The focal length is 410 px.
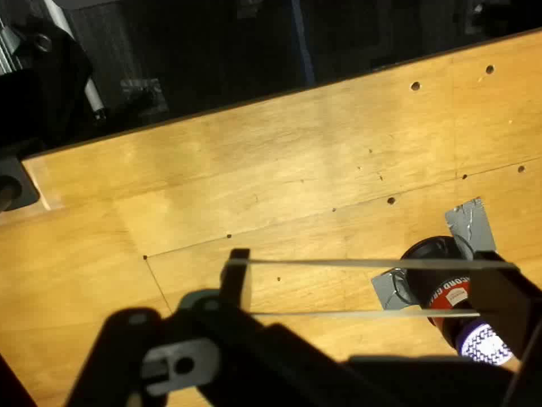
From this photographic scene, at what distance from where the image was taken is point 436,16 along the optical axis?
1.176m

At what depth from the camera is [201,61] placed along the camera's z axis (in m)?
1.195

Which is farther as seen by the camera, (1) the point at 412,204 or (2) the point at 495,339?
(1) the point at 412,204

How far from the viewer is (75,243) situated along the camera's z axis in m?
0.482

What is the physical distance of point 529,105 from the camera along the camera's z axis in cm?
45.2

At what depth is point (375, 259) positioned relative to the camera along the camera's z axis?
51.9cm

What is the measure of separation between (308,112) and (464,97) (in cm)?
17.1

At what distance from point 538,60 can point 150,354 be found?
1.623 ft

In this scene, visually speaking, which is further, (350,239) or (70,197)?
(350,239)

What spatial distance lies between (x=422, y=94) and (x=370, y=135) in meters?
0.069

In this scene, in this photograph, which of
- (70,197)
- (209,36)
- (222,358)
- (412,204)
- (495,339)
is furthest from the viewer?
(209,36)

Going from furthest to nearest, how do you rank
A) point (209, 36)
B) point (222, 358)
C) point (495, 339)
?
point (209, 36) > point (495, 339) > point (222, 358)

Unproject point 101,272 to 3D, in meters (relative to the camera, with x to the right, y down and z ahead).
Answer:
(-0.201, 0.083, 0.501)

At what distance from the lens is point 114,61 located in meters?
1.176

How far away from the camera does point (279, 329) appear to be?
3.83 inches

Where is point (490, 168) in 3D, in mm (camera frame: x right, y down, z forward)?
(260, -41, 481)

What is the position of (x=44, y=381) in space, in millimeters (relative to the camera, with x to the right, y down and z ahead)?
(-304, 240, 566)

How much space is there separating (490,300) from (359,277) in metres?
0.396

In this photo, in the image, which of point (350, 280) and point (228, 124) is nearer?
point (228, 124)

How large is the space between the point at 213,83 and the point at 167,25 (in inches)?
7.61

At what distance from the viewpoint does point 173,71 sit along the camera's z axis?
1.200m

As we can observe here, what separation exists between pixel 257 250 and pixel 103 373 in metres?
0.415

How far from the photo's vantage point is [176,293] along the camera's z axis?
1.708ft
